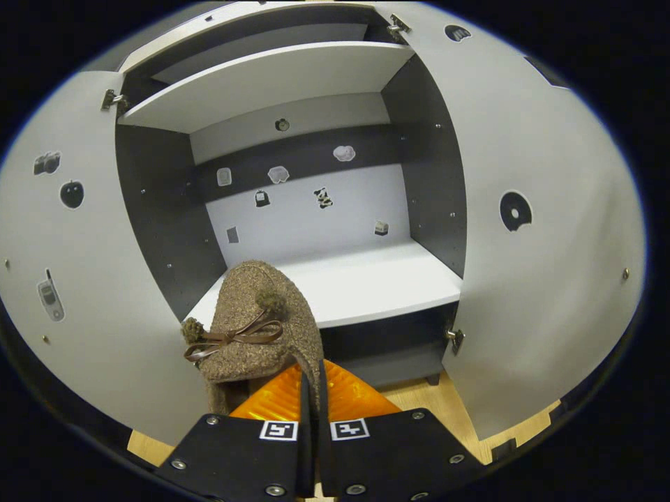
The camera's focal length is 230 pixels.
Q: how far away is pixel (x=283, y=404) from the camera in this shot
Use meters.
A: It's roughly 0.082 m from the lens.
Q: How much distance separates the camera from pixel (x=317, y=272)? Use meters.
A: Roughly 0.476 m from the viewpoint.
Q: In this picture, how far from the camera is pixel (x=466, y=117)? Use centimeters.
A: About 17.8 cm from the camera.
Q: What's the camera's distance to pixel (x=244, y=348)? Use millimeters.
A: Roughly 120 mm.
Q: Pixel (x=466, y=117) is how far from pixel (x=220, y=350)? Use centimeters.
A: ~34.3 cm
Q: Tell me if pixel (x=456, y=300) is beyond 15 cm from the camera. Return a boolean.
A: true
